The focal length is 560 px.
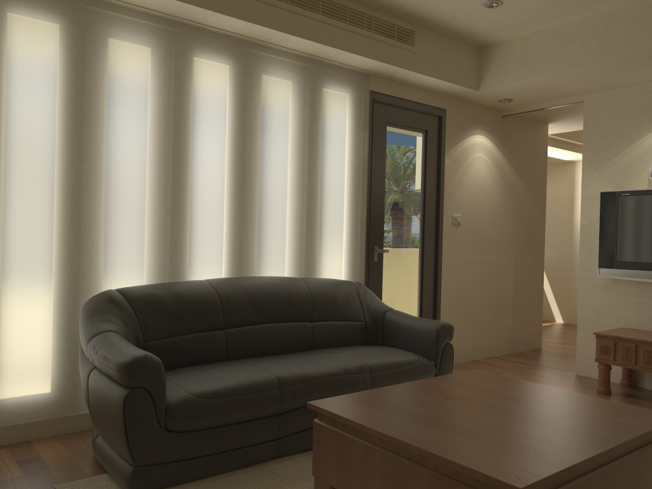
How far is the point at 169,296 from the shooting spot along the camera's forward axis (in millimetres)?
3336

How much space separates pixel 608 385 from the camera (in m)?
4.55

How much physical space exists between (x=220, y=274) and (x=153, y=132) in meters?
1.04

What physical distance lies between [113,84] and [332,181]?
1.79 meters

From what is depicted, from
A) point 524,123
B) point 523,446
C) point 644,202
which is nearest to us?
point 523,446

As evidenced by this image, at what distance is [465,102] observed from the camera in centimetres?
559

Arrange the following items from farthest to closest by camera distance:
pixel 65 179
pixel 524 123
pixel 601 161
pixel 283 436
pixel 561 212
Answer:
pixel 561 212, pixel 524 123, pixel 601 161, pixel 65 179, pixel 283 436

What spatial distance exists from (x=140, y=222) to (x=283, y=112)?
137cm

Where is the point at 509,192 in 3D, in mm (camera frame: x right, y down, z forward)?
(1980, -559, 6088)

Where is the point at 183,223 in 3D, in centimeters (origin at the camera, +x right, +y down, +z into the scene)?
(-94, -14, 375)

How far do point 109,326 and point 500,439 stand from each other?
6.76ft

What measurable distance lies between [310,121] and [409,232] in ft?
4.87

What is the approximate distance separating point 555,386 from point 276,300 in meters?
2.63

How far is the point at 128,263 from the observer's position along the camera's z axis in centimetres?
353

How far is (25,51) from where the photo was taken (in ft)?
10.3

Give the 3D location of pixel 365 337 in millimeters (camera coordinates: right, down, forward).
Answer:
(291, 688, 4192)

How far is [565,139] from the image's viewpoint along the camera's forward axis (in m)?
7.47

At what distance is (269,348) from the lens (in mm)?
3655

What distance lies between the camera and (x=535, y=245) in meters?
6.42

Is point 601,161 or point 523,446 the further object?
point 601,161

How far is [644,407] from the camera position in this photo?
13.8 feet

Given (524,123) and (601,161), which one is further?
(524,123)

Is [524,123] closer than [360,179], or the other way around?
[360,179]
